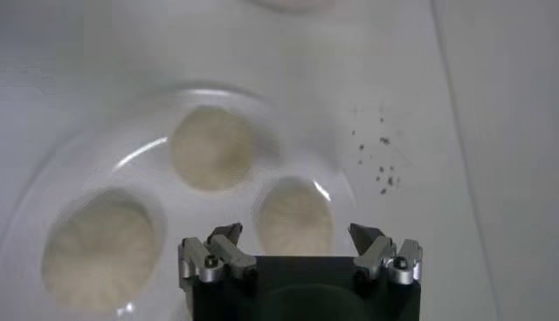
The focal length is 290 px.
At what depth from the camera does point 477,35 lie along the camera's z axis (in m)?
0.42

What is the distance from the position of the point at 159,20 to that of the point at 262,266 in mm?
275

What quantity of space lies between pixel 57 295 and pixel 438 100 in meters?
0.48

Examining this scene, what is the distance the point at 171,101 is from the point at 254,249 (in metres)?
0.17

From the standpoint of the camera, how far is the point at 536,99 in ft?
1.15

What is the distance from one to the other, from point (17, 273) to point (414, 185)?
410mm

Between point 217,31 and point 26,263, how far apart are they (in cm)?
27.4

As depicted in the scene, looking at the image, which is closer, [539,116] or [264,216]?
[264,216]

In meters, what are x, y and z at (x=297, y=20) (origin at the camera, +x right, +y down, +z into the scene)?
(0.018, -0.173, 0.349)

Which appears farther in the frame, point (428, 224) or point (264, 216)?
point (428, 224)

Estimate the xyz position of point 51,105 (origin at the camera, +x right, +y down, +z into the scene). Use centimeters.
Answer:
(-20.9, -5.1, 25.6)

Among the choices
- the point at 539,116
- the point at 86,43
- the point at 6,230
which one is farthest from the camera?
the point at 539,116

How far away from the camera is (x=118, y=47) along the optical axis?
11.04 inches

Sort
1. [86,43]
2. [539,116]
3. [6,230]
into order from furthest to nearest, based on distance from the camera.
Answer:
[539,116], [86,43], [6,230]

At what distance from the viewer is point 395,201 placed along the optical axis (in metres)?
0.36

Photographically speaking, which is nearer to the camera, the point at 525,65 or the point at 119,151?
the point at 119,151

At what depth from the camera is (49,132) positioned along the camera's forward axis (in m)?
0.25

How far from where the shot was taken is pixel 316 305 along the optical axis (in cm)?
12.5

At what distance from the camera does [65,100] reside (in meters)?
0.26

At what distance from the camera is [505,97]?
0.39 meters

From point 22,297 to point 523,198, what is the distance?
1.748 ft

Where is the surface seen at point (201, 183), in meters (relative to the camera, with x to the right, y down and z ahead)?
(-0.081, 0.022, 0.286)

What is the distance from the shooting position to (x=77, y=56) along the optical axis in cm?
26.8
